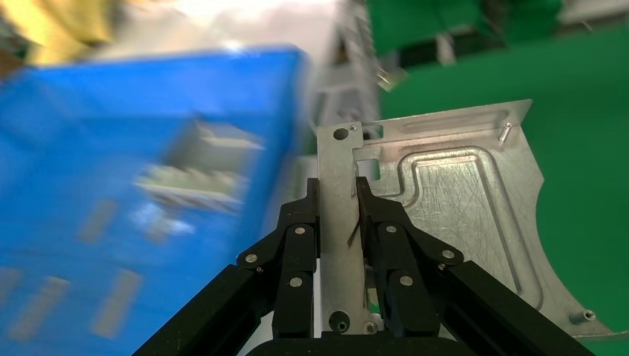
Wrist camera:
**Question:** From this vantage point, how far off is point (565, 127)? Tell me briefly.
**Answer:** Along the camera's viewing axis, point (565, 127) is 52.3 cm out.

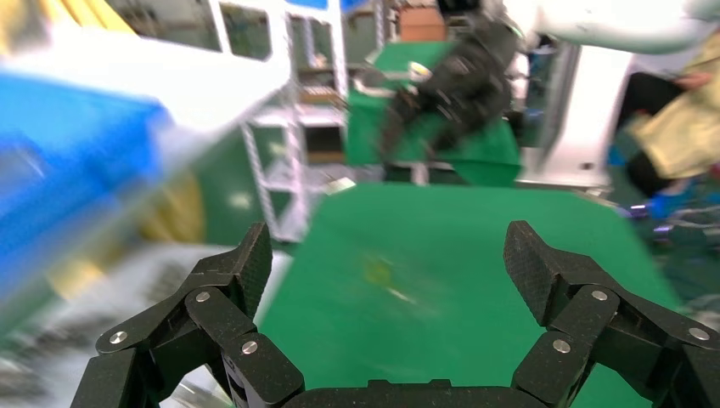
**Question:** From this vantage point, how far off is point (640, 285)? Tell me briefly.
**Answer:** Along the camera's viewing axis, point (640, 285) is 54.7 cm out.

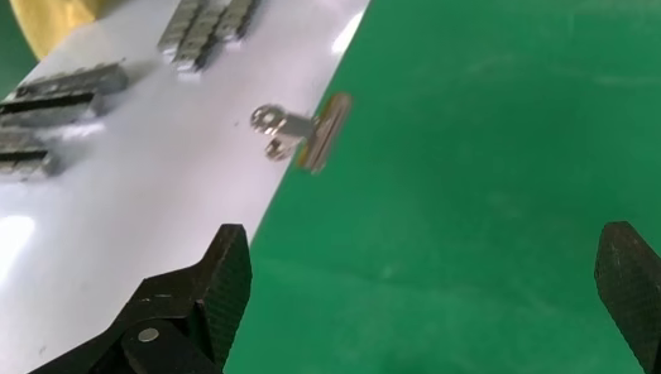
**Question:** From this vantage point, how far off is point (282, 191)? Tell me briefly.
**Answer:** Along the camera's viewing axis, point (282, 191) is 35.3 cm out.

